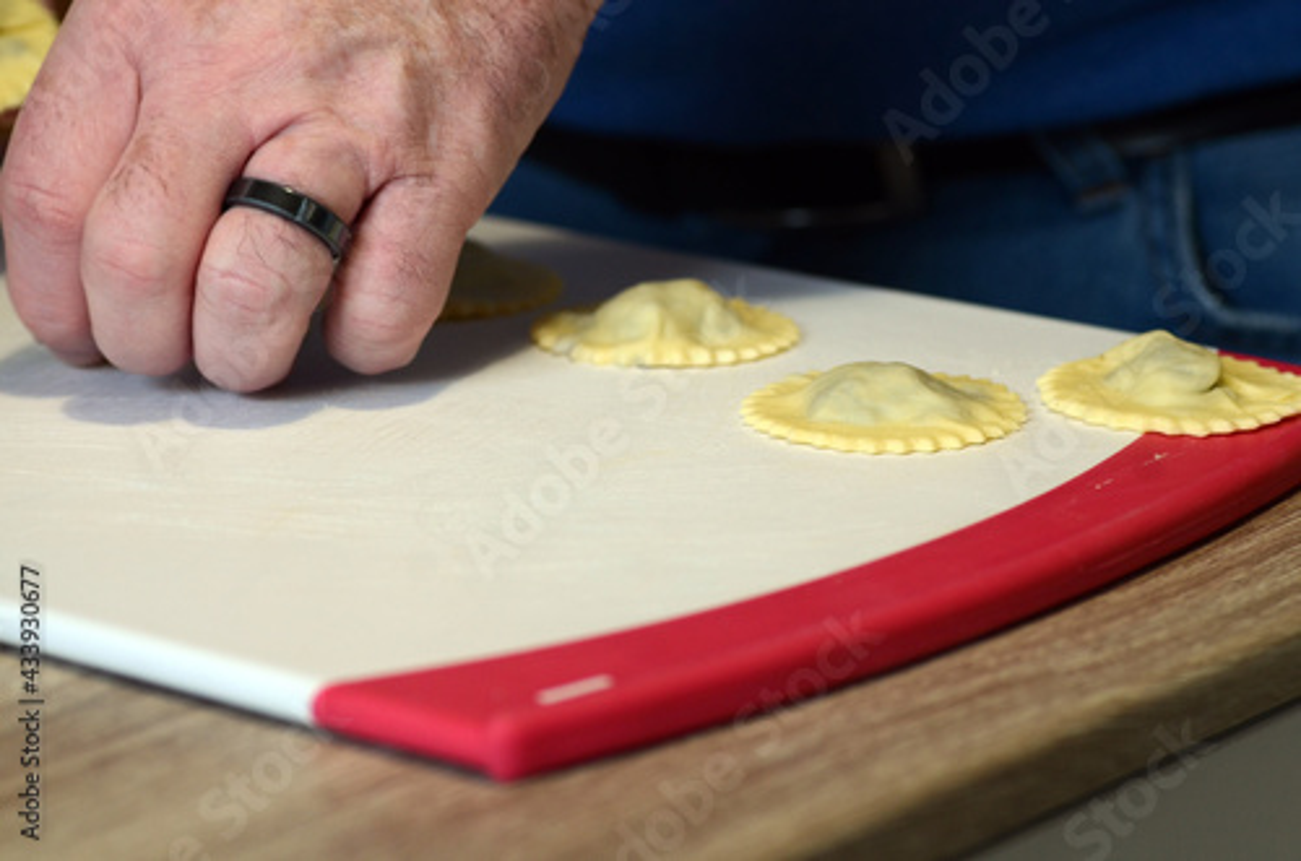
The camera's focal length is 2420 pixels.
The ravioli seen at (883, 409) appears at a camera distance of 43.2 cm.
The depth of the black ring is 43.9 cm.
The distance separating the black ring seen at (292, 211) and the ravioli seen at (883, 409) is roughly 11.2 cm.
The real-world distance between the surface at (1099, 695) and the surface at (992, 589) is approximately 2.7 cm.
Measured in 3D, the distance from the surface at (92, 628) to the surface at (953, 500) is 14.1 cm.
